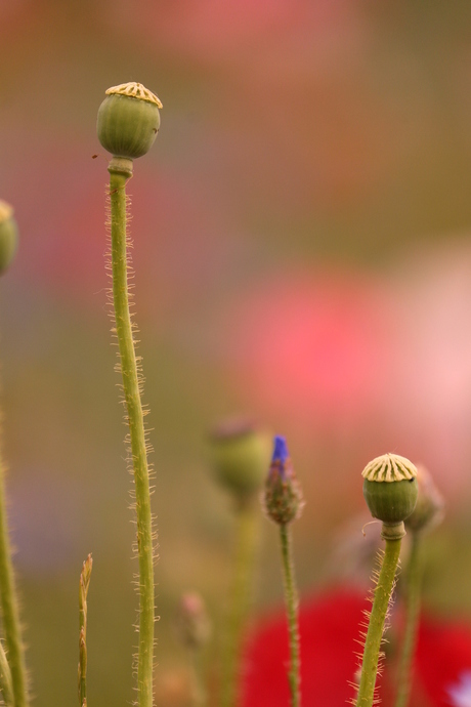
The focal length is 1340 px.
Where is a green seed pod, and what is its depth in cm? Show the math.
Pixel: (240, 456)
Edges: (234, 419), (247, 497)
Size in pixels = sqrt((247 - 234)^2 + (497 - 419)^2) = 79 px
Physical size ≈ 1.7 cm
Depth = focal length * physical size / size in pixels = 1340 * 1.7 / 79 = 28.8 cm
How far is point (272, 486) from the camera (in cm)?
20.3
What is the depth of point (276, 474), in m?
0.20
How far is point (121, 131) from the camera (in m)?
0.18
